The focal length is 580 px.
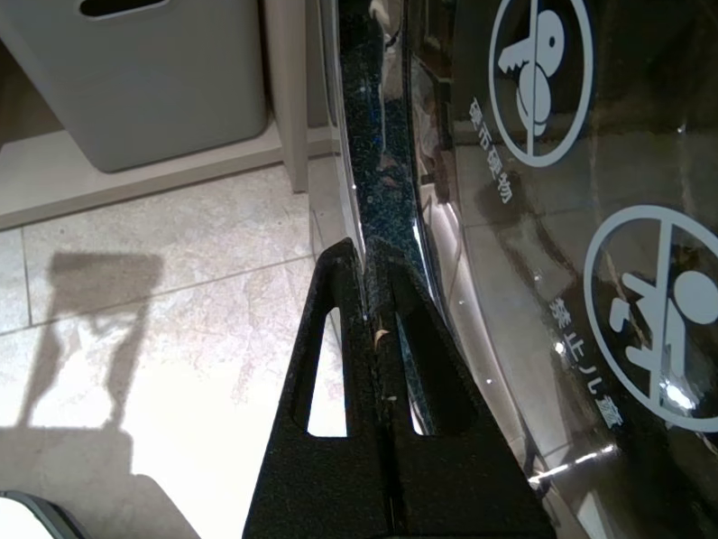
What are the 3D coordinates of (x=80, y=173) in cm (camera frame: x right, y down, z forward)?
(-35.5, -12.2, 73.1)

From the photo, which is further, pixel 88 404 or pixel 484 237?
pixel 88 404

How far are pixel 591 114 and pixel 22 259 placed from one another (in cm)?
75.0

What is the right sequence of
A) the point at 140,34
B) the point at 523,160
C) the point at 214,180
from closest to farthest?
the point at 523,160, the point at 140,34, the point at 214,180

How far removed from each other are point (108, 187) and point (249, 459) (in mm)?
381

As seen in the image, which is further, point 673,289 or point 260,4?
point 260,4

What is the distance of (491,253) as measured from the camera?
210 millimetres

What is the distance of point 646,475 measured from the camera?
0.523 ft

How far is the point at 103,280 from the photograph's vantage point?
720 mm

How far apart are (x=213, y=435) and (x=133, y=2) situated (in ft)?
1.49

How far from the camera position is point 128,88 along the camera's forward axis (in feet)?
1.98

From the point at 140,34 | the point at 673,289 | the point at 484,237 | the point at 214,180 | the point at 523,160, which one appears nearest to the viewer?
the point at 673,289

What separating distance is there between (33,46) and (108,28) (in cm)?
7.0

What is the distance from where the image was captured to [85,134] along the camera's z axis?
64.7cm

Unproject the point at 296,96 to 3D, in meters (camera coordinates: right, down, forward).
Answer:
(-0.065, -0.179, 0.611)

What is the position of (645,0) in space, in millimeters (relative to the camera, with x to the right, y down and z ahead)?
(60, -57, 129)

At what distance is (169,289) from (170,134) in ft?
0.62

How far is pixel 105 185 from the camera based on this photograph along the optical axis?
0.73m

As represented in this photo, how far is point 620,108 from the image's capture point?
0.463ft

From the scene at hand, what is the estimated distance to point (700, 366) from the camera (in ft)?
0.44

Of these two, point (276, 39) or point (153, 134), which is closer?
point (276, 39)

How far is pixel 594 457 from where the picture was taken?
0.18 m

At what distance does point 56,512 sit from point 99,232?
1.344 feet
